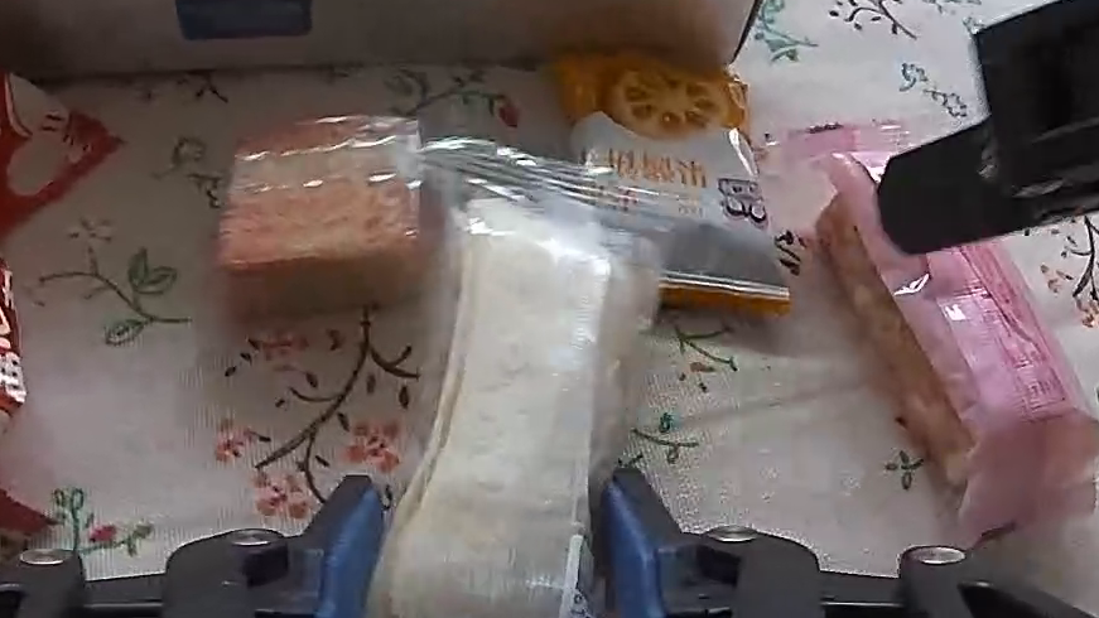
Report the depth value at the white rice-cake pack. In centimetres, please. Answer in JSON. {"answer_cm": 14.1}
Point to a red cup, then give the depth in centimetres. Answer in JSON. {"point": null, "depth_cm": null}
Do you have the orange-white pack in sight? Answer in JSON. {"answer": true}
